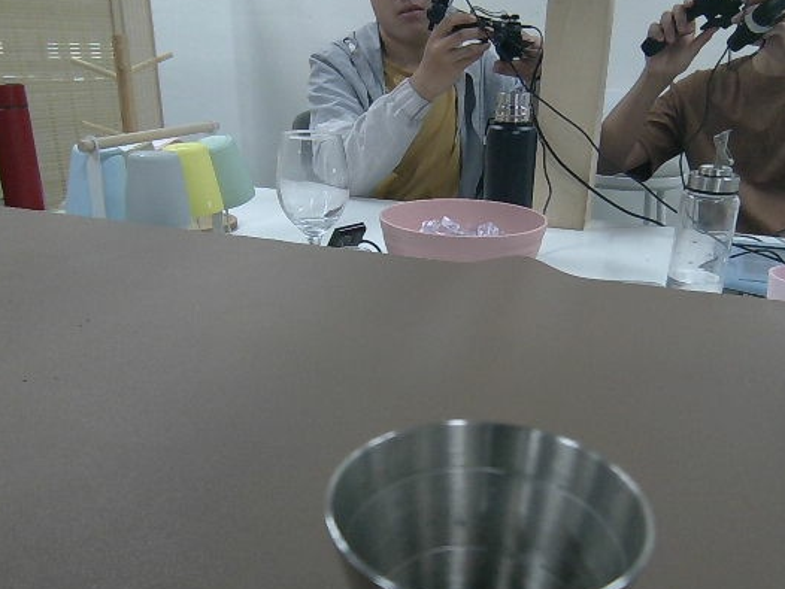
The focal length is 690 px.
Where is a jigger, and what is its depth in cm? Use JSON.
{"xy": [491, 539], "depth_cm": 12.4}
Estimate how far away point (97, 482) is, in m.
0.299
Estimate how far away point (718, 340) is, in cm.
46.0
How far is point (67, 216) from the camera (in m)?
0.740
